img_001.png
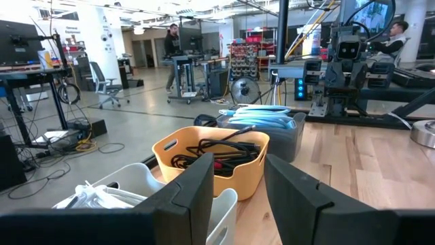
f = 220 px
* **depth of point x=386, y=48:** 0.5 m
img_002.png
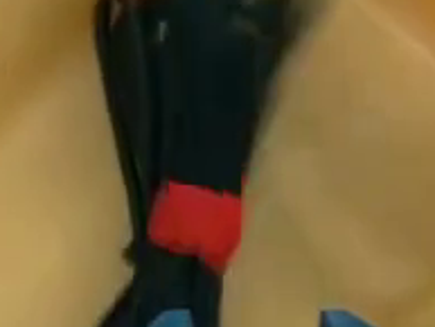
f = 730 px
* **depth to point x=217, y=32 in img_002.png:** 0.2 m
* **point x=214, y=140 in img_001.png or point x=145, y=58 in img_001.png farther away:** Point x=145, y=58 in img_001.png
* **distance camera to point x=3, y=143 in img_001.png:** 2.2 m
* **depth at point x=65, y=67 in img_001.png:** 3.0 m
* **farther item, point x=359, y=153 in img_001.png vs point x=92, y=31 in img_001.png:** Point x=92, y=31 in img_001.png
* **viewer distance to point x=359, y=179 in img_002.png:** 0.2 m
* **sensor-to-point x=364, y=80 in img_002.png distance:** 0.2 m
